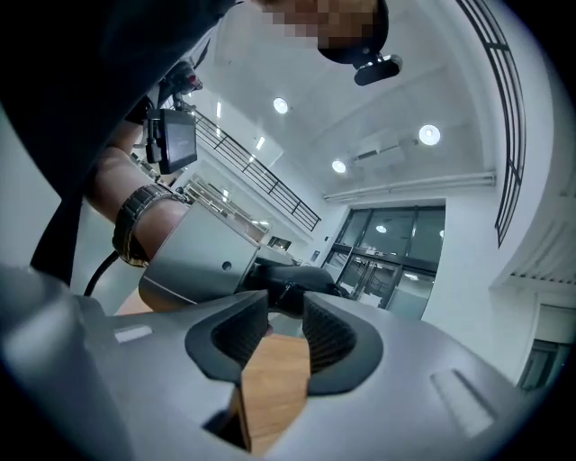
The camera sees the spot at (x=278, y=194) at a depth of 5.19 meters.
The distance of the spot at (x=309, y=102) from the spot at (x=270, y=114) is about 1.56 meters.
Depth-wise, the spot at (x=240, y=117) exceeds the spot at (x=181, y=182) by 1.03 meters.
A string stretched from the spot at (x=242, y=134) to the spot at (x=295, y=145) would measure 2.33 meters.
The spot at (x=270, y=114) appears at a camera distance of 4.29 meters.
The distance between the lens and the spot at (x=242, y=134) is 5.03 meters.
